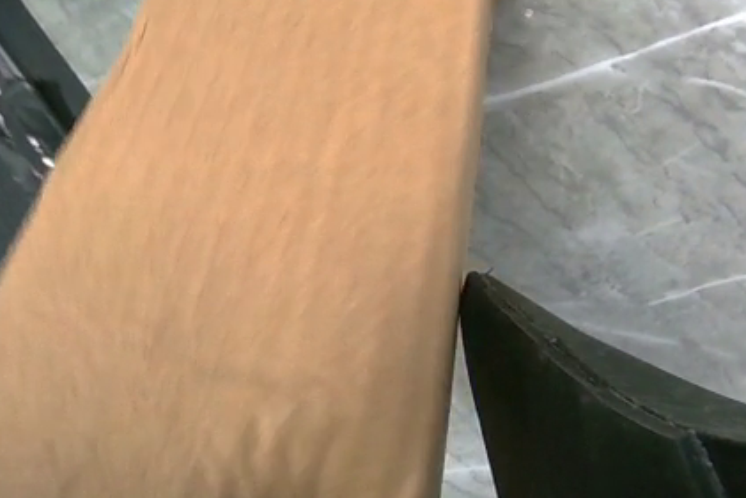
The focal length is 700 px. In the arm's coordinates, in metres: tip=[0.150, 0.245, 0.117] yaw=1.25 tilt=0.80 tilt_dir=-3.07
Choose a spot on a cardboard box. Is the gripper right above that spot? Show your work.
Cardboard box: pixel (201, 401)
Going straight down, the gripper lands at: (270, 289)
Gap right in the image: about 0.017 m, after correcting for the viewing angle (in raw pixels, the point is left of the landing spot)
Gap up in the image: about 0.003 m
Image right, in the arm's axes = (cos(yaw), sin(yaw)) = (cos(1.25), sin(1.25)) = (0.315, 0.949)
Image up, in the arm's axes = (-sin(yaw), cos(yaw)) = (-0.949, 0.315)
Move = gap right * image right + gap up * image up = 0.017 * (0.315, 0.949) + 0.003 * (-0.949, 0.315) = (0.003, 0.017) m
New position = tip + move = (0.150, 0.245) + (0.003, 0.017) = (0.153, 0.262) m
Length of the move = sqrt(0.003^2 + 0.017^2) = 0.017 m
Lined up (within 0.02 m)? 0.017 < 0.02, so yes
